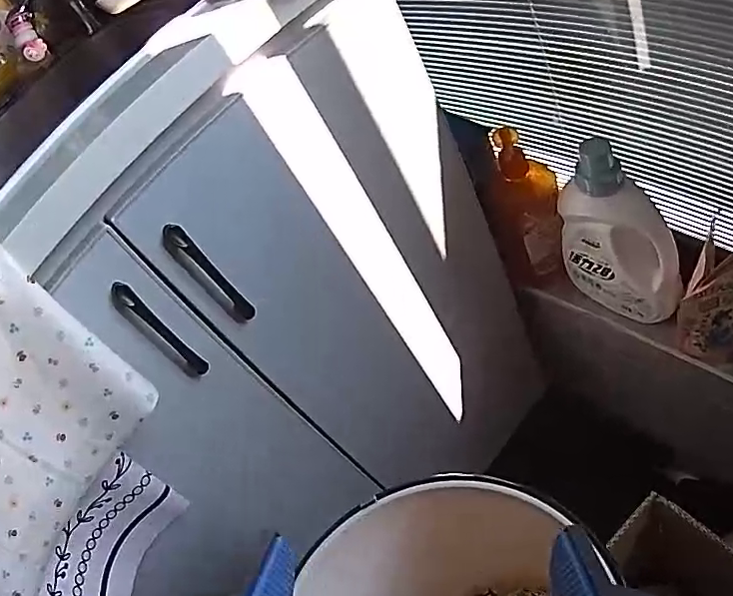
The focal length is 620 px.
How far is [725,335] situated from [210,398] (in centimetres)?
57.2

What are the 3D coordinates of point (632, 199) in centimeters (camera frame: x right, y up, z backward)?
(29.0, 11.6, -62.8)

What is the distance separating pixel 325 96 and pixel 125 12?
13.34 inches

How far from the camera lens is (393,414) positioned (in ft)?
2.493

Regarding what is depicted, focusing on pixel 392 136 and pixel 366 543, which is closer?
pixel 366 543

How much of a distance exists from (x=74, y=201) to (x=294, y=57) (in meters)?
0.215

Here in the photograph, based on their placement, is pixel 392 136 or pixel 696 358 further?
pixel 696 358

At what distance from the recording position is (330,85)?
0.524 meters

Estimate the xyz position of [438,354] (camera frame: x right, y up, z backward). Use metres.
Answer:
(0.092, -0.073, -0.780)

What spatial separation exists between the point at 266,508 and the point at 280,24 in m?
0.498

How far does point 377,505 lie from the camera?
391 millimetres

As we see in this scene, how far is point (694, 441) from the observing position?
81.6 cm

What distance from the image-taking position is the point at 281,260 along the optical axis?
1.829ft

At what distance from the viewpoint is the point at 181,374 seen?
0.523 metres

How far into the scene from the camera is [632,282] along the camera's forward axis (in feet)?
2.250

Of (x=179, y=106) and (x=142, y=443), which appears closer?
(x=179, y=106)

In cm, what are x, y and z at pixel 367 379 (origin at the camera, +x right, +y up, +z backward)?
(0.2, -9.4, -70.2)

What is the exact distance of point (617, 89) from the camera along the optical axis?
620mm

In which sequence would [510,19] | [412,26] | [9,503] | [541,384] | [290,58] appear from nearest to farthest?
[9,503]
[290,58]
[510,19]
[412,26]
[541,384]

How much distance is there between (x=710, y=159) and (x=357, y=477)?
0.575 metres

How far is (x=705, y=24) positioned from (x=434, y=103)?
289mm

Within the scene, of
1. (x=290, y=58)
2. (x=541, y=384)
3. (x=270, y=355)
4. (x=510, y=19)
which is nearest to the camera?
(x=290, y=58)

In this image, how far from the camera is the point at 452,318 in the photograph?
77.5cm
